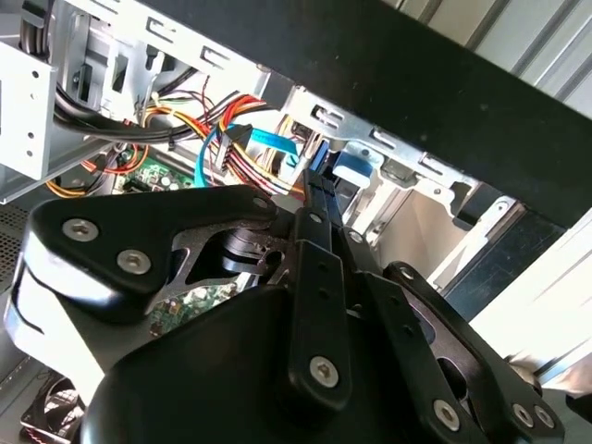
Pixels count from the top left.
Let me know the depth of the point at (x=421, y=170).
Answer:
Roughly 145 millimeters.
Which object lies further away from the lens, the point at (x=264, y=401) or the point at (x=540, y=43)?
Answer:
The point at (x=540, y=43), by depth.
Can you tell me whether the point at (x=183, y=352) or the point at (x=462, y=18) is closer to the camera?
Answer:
the point at (x=183, y=352)
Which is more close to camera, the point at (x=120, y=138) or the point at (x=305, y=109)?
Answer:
The point at (x=305, y=109), it seems.
